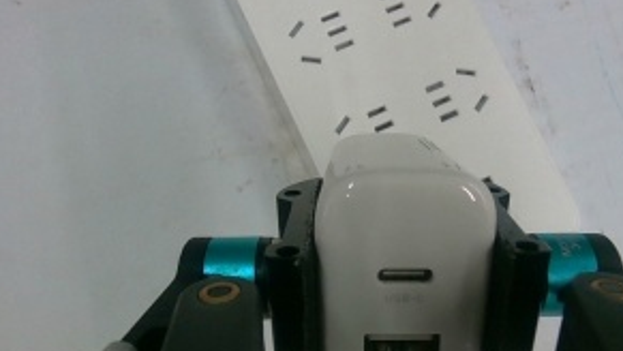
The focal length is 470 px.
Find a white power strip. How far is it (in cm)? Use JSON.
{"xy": [377, 56], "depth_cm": 18.1}
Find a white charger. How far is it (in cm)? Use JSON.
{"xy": [405, 210], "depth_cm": 8.4}
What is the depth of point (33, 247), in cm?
19.1
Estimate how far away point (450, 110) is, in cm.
18.1
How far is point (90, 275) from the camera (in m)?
0.19
